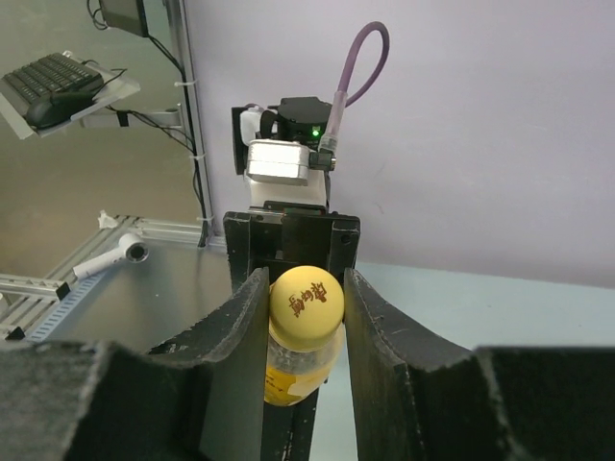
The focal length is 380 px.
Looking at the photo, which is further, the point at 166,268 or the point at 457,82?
the point at 166,268

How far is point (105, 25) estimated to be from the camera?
2.597ft

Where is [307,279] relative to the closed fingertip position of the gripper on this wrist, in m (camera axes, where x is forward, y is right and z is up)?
(-0.009, -0.001, -0.001)

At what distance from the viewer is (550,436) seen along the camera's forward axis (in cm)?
2.9

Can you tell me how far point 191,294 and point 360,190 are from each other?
433mm

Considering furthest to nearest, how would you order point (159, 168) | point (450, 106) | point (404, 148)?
point (159, 168) → point (404, 148) → point (450, 106)

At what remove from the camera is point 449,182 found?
81.4 centimetres

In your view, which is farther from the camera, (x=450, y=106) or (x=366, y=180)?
(x=366, y=180)

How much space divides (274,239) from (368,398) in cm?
23.4

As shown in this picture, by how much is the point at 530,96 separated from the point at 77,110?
0.789 metres

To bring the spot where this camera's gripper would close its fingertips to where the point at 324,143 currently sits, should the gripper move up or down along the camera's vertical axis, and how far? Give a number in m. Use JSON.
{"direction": "up", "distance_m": 0.080}

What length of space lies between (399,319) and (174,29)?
0.776 metres

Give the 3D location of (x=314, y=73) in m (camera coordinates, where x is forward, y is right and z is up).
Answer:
(0.733, 0.006, 0.313)

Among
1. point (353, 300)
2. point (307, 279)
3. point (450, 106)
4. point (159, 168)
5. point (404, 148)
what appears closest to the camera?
point (353, 300)

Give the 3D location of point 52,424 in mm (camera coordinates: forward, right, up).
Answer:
(31, -22, -16)

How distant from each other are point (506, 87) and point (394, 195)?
301mm

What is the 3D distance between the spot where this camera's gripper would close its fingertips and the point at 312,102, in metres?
0.247

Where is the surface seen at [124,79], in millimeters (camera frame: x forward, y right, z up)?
(665, -335, 275)

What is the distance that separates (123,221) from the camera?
1008 mm

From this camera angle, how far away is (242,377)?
8.6 centimetres

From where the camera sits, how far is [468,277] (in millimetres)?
851

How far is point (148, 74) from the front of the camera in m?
0.796

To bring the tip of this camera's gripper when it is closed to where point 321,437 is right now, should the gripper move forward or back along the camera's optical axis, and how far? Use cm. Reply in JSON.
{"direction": "forward", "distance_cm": 39.0}

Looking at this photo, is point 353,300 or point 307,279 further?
point 307,279

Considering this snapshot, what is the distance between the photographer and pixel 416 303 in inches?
30.60

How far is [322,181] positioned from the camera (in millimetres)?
295
